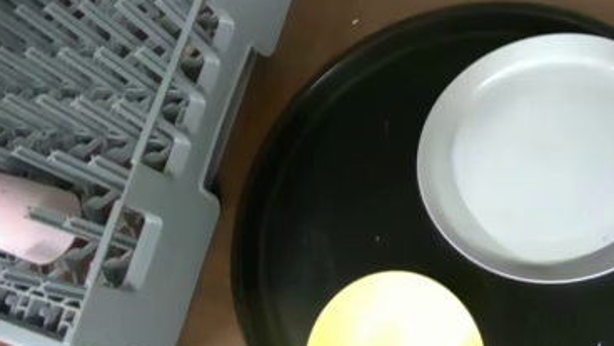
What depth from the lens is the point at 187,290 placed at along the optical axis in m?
0.476

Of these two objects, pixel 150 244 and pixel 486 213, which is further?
pixel 150 244

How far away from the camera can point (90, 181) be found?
1.751ft

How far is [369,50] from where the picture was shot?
48.0cm

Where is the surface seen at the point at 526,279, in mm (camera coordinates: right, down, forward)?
(146, 71, 347)

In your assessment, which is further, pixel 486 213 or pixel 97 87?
pixel 97 87

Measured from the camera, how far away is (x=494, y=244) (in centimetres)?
37.3

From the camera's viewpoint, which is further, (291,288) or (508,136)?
(291,288)

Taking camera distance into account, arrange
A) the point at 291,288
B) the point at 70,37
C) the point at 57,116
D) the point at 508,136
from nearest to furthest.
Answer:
the point at 508,136 < the point at 291,288 < the point at 57,116 < the point at 70,37

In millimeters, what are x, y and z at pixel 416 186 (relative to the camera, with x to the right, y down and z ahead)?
(87, 11, 423)

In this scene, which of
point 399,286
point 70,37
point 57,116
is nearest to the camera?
point 399,286

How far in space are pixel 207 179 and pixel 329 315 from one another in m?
0.195

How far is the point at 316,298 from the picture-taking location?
1.396 ft

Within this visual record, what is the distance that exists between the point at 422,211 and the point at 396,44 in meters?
0.157

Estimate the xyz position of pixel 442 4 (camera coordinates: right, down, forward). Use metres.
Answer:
(0.124, -0.153, 0.484)

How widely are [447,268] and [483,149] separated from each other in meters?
0.095

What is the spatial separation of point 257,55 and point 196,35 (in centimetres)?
9.6

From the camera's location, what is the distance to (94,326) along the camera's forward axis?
0.406 m

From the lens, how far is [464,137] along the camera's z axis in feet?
1.356

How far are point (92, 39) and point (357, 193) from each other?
1.287ft

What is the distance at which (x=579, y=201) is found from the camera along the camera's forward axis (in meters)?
0.358

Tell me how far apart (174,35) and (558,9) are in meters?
0.405

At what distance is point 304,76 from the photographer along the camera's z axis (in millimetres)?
526
